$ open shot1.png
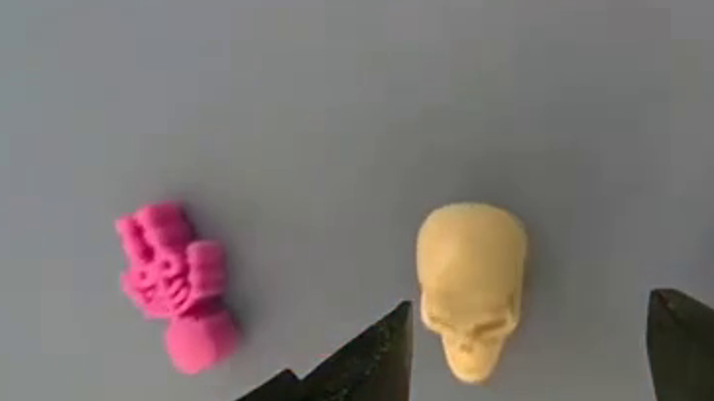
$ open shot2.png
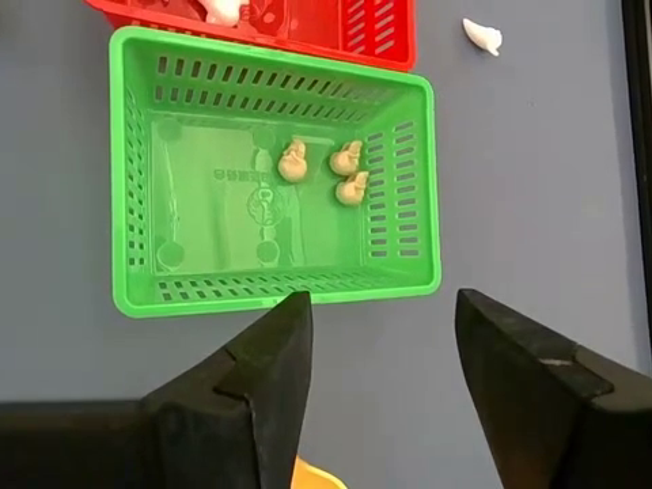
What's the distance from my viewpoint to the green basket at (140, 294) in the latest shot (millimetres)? 183
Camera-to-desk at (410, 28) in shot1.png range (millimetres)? 120
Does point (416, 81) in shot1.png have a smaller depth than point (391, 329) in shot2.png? yep
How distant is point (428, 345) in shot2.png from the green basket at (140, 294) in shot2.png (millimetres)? 186
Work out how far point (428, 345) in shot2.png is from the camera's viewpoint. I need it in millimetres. 291
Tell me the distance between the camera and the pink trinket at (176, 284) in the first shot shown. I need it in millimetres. 132
